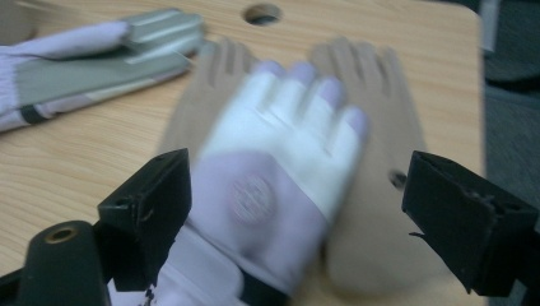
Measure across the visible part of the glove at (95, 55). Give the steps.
Physical size ≈ 6.8 cm
Opposite edges: (88, 26), (106, 99)
Size in the image = sqrt((106 - 88)^2 + (99 - 26)^2) = 75 px
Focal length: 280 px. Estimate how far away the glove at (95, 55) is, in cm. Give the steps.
Distance = focal length * physical size / size in the image = 280 * 6.8 / 75 = 25.4 cm
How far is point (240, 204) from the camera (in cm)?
16.9
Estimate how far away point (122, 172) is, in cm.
23.7
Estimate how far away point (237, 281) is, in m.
0.152
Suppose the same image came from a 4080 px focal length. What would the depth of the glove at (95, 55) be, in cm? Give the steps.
Distance = focal length * physical size / size in the image = 4080 * 6.8 / 75 = 369.9 cm
